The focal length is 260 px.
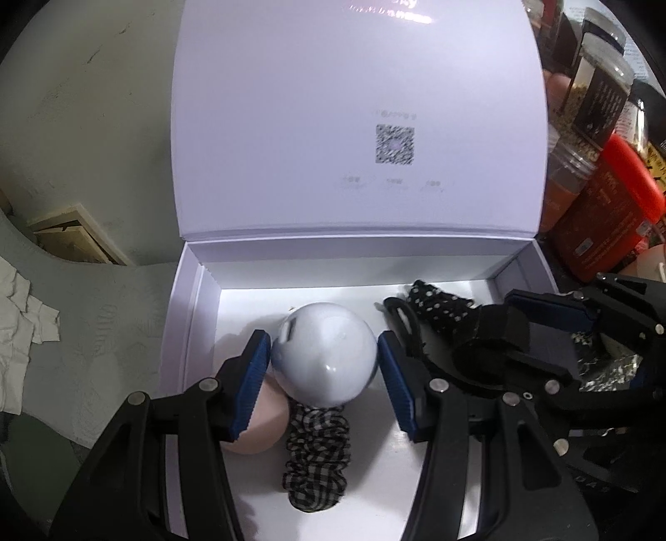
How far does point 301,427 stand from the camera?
0.109 m

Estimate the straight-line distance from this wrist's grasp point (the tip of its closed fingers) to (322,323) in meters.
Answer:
0.030

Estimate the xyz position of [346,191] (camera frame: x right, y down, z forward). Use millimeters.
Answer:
(10, -36, 117)

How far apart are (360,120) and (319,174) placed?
0.108 feet

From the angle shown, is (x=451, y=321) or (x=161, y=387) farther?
(x=451, y=321)

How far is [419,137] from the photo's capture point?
106 mm

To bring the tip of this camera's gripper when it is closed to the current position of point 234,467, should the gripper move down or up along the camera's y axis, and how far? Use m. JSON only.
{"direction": "down", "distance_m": 0.084}

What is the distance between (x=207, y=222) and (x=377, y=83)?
0.109 m

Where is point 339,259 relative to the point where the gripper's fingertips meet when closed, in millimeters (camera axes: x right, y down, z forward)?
(8, -39, 13)

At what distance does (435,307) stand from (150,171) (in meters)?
0.451

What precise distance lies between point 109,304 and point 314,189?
0.610 metres

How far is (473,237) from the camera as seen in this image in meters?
0.129

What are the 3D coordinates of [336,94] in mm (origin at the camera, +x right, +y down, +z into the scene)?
(5, -79, 98)

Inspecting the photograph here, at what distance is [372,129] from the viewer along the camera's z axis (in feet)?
0.344

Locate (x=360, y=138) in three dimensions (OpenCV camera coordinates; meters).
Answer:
(0.016, -0.059, 0.107)

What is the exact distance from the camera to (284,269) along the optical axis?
0.149 metres

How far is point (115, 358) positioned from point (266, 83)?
1.897 ft

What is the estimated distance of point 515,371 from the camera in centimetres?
8.6

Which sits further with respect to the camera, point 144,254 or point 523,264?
point 144,254

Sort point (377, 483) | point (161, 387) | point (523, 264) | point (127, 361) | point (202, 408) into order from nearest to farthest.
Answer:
point (202, 408) → point (161, 387) → point (377, 483) → point (523, 264) → point (127, 361)

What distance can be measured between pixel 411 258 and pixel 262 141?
103 mm

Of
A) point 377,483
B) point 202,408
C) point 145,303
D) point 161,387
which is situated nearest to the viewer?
point 202,408

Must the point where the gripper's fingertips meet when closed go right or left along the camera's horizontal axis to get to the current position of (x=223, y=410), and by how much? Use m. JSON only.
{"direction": "left", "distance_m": 0.032}

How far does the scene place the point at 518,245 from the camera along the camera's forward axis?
5.31 inches

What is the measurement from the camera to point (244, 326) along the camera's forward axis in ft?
0.513

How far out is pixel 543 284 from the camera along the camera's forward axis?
0.399 feet

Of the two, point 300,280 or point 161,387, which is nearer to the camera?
point 161,387
